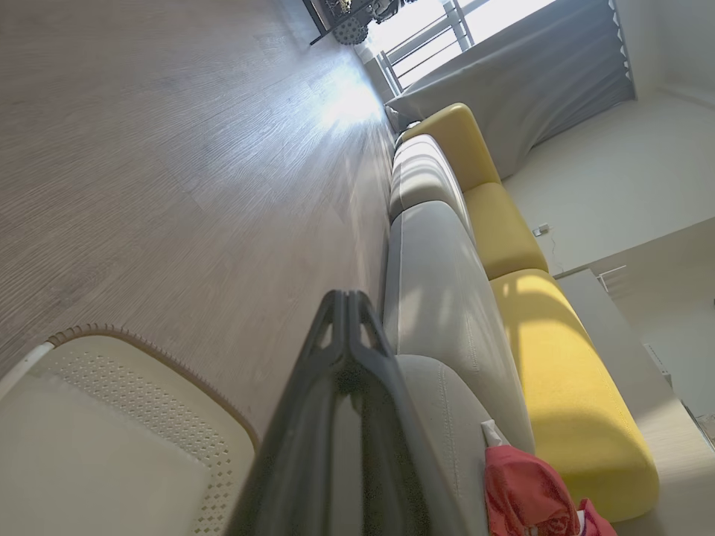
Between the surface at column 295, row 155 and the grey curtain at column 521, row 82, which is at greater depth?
grey curtain at column 521, row 82

